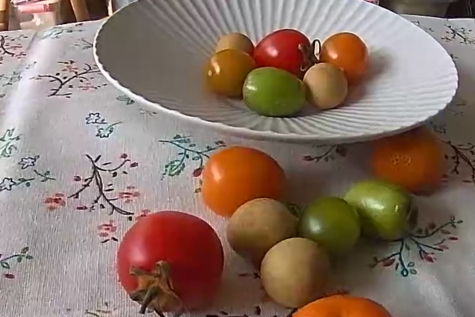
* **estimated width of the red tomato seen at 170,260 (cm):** 3.9
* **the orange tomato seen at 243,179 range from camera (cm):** 21.7
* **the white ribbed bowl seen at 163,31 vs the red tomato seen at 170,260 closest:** red tomato
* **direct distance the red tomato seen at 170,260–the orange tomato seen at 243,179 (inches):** 2.3
